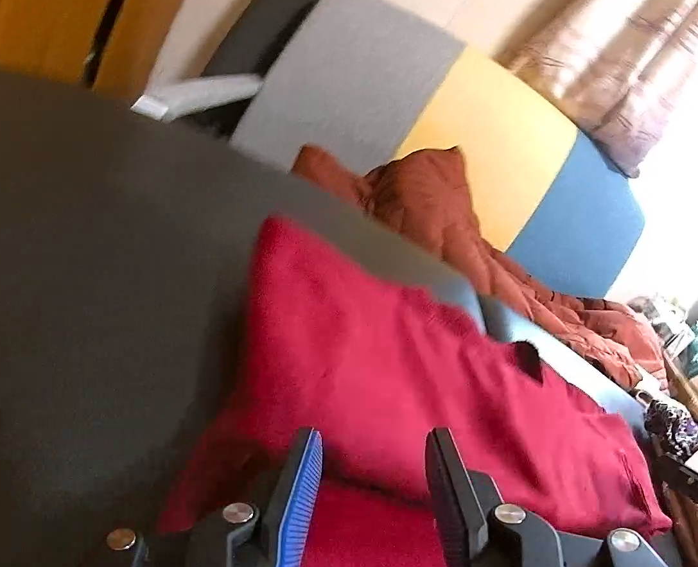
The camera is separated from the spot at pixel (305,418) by 5.8 in.
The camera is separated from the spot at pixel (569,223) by 37.3 in.
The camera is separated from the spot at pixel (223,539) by 2.5 in.
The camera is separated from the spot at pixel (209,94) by 25.2 in.
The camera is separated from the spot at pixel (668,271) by 48.7 in.
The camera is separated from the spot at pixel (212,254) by 10.8 in.
